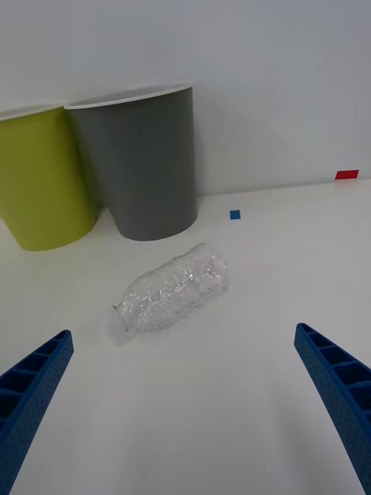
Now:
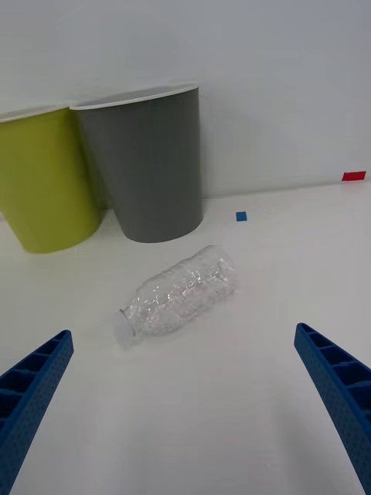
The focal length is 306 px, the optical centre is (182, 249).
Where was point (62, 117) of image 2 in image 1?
[57, 116]
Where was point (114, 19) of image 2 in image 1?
[107, 19]
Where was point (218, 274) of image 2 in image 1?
[210, 271]
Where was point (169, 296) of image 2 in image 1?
[161, 293]
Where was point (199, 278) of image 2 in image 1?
[190, 275]
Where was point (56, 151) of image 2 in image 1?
[51, 151]
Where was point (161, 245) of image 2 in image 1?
[155, 243]
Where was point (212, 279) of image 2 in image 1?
[205, 276]
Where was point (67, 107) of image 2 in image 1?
[62, 107]
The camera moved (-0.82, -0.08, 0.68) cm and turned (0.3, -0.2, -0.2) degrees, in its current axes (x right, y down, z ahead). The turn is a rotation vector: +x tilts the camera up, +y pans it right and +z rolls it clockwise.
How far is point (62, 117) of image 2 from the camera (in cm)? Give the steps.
Same point in image 1: (57, 116)
Lens distortion: small
Corrected for the turn = (57, 116) rotated by (-0.3, 0.2, 0.2) degrees = (59, 118)
Parallax in x = 59 - 62 = -3 px, too small to triangulate
Depth by eye: about 47.1 cm
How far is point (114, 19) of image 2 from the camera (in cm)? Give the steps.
Same point in image 1: (107, 19)
Lens distortion: too large to triangulate
Depth by eye: about 50.8 cm
